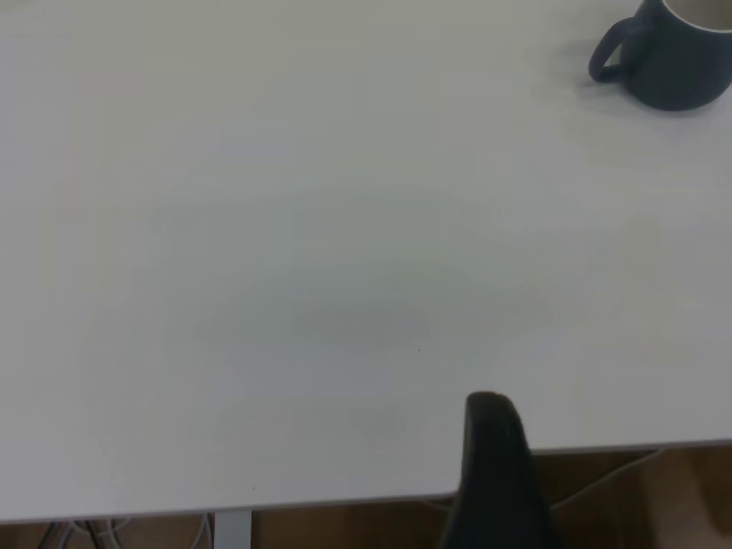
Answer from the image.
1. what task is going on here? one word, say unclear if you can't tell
unclear
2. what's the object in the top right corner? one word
mug
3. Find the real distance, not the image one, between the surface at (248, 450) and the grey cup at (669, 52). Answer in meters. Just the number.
0.415
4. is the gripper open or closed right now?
Can't tell from this frame, only a single dark finger-like part shows at the bottom edge.
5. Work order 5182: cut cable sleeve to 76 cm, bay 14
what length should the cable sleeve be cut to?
The cable sleeve should be cut to 76 cm.
